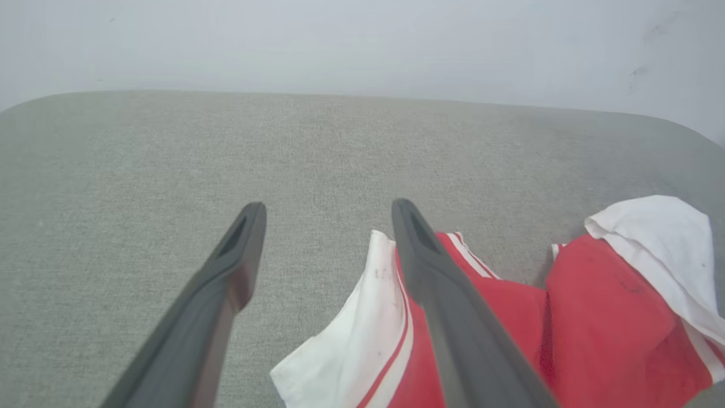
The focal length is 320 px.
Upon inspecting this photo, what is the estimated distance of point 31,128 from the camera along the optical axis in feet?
1.079

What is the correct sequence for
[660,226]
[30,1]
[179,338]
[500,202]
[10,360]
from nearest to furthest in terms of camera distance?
[179,338] → [10,360] → [660,226] → [500,202] → [30,1]

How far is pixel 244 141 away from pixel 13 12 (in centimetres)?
54.0

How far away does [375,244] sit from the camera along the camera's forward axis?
25.3 cm

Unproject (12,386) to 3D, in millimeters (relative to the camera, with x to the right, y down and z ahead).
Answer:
(-203, 108, 166)

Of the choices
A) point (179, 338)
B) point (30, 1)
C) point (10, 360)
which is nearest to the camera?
point (179, 338)

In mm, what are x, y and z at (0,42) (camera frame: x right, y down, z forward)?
(-646, -288, 483)

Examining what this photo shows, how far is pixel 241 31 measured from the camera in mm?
535

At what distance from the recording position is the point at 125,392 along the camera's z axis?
0.052 m

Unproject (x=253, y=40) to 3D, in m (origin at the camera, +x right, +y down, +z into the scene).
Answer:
(-0.197, -0.297, 0.549)

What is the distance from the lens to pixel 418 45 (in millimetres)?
597

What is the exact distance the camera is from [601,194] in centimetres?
34.8

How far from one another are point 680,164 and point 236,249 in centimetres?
58.6

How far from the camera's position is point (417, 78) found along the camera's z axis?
64.3 cm

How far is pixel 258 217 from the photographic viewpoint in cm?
9.3

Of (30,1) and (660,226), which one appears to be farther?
(30,1)

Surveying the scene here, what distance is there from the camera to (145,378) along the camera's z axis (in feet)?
0.176

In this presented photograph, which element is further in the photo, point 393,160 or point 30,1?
point 30,1

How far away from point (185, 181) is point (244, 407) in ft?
0.647

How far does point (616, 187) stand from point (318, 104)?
370 mm

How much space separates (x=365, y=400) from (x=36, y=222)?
28.9 centimetres

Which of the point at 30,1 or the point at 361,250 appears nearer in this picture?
the point at 361,250

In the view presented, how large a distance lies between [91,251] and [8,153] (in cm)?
20.1
